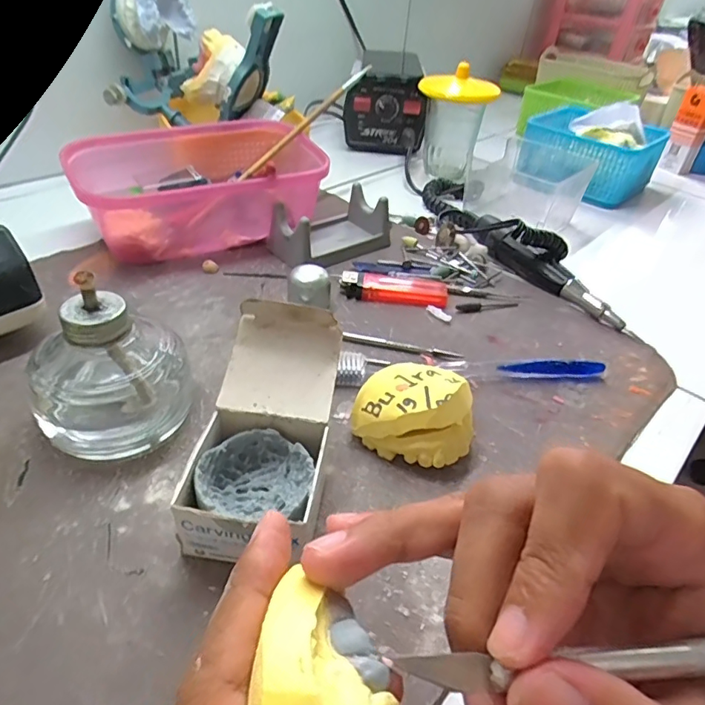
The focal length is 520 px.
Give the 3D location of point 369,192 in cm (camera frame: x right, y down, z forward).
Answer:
(2.0, -19.0, 61.6)

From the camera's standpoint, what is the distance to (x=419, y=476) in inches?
10.34

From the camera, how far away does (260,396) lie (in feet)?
0.803

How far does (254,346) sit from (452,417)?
0.104 m

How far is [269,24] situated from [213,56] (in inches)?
2.26

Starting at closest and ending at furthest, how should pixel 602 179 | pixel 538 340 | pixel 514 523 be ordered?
pixel 514 523
pixel 538 340
pixel 602 179

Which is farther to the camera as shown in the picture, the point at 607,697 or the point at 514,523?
the point at 514,523

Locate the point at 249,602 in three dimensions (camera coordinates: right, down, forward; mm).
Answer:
(-25, 60, 124)

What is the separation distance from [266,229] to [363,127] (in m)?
0.276

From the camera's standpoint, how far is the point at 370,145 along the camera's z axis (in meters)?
0.649

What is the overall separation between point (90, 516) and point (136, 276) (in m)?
0.206

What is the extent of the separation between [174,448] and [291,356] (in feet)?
0.254

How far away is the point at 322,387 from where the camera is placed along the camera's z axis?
0.250m

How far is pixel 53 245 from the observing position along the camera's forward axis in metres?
0.502

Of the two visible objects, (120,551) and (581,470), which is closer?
(581,470)

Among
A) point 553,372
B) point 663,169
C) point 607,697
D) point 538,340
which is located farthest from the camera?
point 663,169

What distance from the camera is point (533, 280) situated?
0.422 meters

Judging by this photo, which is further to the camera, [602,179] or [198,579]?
[602,179]

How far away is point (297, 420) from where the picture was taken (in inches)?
9.42

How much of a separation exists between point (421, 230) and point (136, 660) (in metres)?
0.391

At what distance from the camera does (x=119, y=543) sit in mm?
223

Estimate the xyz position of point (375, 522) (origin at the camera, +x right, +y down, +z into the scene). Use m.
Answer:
(0.006, 0.045, 0.137)

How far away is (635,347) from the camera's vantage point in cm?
36.3
